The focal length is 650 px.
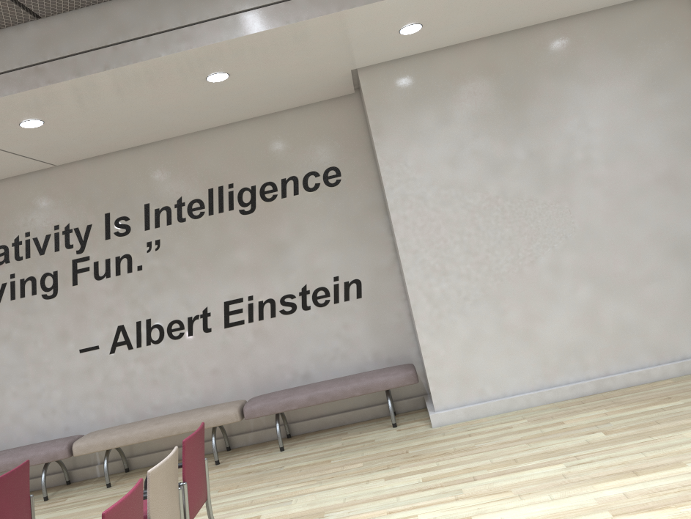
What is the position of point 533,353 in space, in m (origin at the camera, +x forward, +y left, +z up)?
(6.18, -1.78, -0.90)

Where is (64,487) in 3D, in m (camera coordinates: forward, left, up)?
(7.10, 3.08, -2.51)

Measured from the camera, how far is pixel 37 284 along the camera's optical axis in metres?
7.33

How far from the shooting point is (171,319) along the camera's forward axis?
7.25m

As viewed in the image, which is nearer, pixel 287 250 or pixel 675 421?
pixel 675 421

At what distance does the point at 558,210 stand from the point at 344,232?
2245 mm

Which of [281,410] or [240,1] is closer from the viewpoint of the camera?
[240,1]

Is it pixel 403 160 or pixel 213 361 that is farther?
pixel 213 361

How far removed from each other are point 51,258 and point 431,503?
17.0ft

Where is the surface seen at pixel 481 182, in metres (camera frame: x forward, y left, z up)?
(6.21, -1.29, 0.74)

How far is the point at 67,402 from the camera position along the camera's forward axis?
7.32 metres

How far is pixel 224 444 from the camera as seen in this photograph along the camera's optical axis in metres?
7.15

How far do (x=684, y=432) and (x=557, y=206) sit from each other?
235 cm

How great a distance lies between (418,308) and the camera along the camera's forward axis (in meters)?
6.24

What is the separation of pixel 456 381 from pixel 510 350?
0.60 metres

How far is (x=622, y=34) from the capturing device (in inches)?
241

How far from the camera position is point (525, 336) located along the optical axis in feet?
20.3

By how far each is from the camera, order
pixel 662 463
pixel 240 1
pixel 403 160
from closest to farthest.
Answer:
pixel 662 463
pixel 240 1
pixel 403 160

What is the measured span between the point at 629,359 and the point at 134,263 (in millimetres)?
5249

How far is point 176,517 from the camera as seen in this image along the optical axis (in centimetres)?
363

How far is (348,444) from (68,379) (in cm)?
336

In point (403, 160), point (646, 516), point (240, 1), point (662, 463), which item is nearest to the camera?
point (646, 516)

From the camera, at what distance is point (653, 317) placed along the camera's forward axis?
6.12 meters
